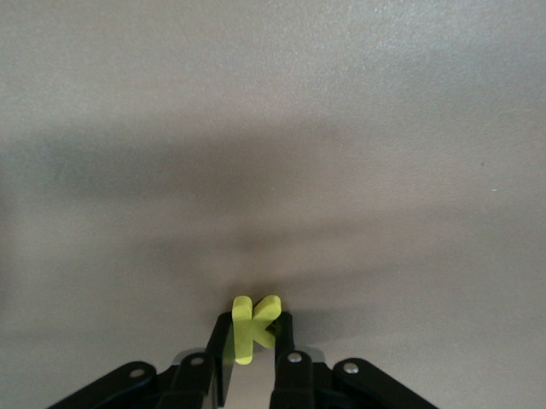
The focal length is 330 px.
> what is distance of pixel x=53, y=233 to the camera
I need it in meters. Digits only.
0.137
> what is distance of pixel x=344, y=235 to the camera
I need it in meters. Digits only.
0.142
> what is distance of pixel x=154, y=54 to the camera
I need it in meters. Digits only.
0.116
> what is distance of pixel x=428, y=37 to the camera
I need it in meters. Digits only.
0.118
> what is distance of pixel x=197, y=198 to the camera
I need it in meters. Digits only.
0.134
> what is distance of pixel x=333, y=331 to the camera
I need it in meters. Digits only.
0.157
